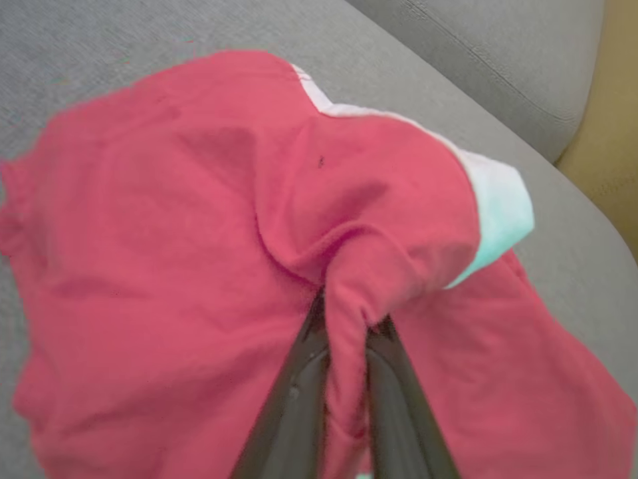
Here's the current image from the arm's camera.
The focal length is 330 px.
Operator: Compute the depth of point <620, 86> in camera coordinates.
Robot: 44.5 cm
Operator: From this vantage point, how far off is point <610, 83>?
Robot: 47.0 cm
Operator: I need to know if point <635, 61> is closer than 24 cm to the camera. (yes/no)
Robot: No
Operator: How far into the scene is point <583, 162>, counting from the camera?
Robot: 41.9 cm
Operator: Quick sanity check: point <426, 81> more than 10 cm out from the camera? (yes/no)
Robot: Yes
